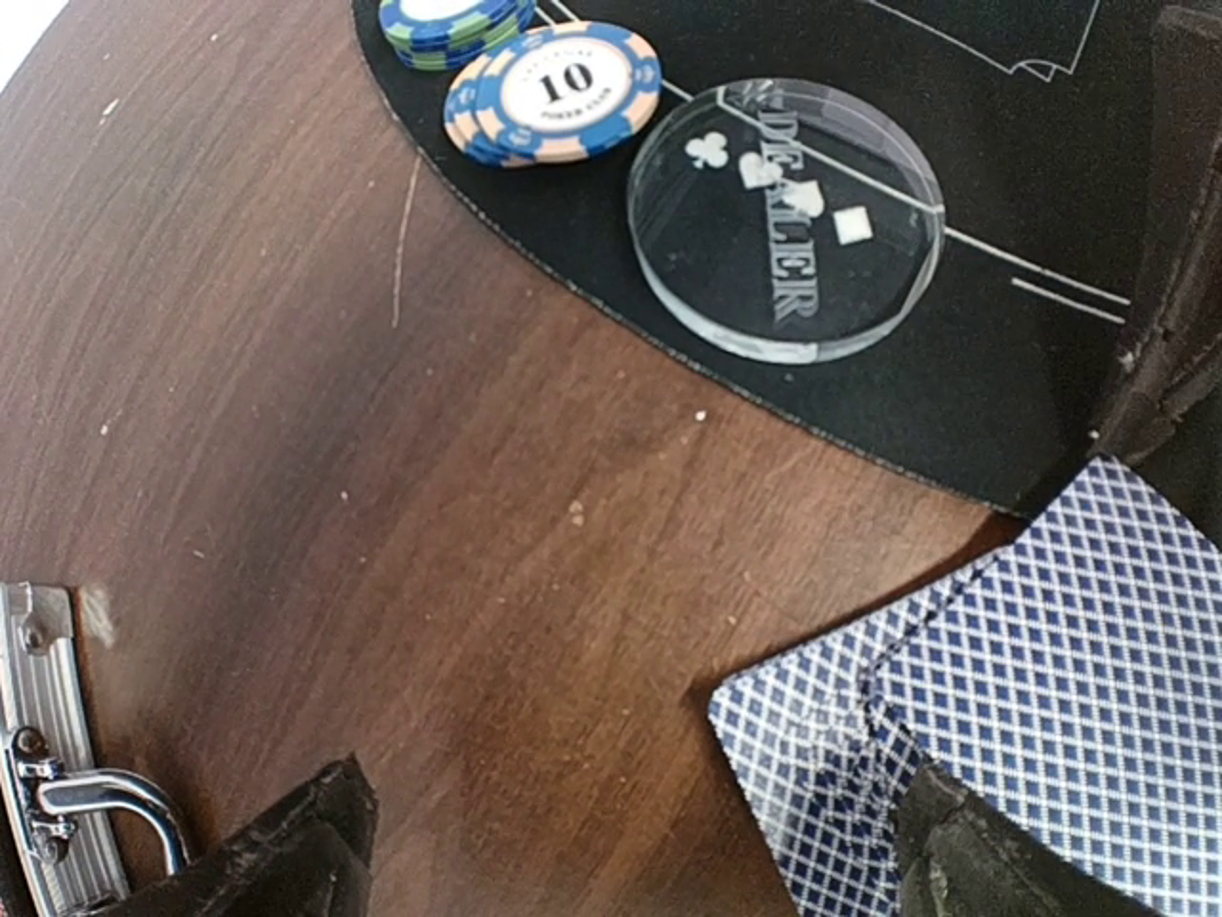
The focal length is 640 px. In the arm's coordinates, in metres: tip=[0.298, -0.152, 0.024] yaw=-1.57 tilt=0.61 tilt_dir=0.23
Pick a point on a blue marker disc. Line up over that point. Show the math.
Blue marker disc: at (569, 90)
Going straight down, the gripper lands at: (648, 782)
Gap right in the image: about -0.013 m
Gap up in the image: about 0.135 m
Image right, in the arm's axes = (cos(yaw), sin(yaw)) = (cos(-1.57), sin(-1.57)) = (0.001, -1.000)
Image up, in the arm's axes = (-sin(yaw), cos(yaw)) = (1.000, 0.001)
Move = gap right * image right + gap up * image up = -0.013 * (0.001, -1.000) + 0.135 * (1.000, 0.001) = (0.135, 0.013) m
New position = tip + move = (0.298, -0.152) + (0.135, 0.013) = (0.433, -0.139) m
Length of the move = sqrt(0.135^2 + 0.013^2) = 0.136 m
Already lined up (within 0.02 m)? 0.136 >= 0.02, so no
